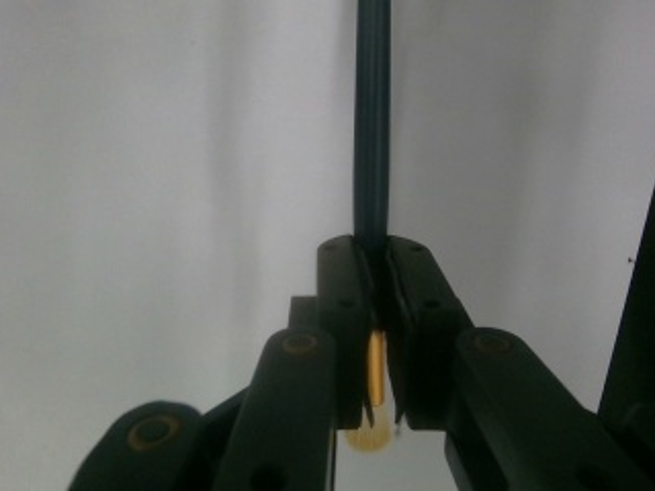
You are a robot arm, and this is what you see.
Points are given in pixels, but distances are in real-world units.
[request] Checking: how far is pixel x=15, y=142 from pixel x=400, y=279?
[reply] about 14.8 cm
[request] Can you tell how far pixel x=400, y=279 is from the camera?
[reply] about 8.6 cm
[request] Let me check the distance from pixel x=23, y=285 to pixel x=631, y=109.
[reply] about 23.6 cm
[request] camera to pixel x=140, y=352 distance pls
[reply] about 16.4 cm
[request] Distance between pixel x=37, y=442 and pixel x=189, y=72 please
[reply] about 14.9 cm
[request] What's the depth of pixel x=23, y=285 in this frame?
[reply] about 15.9 cm
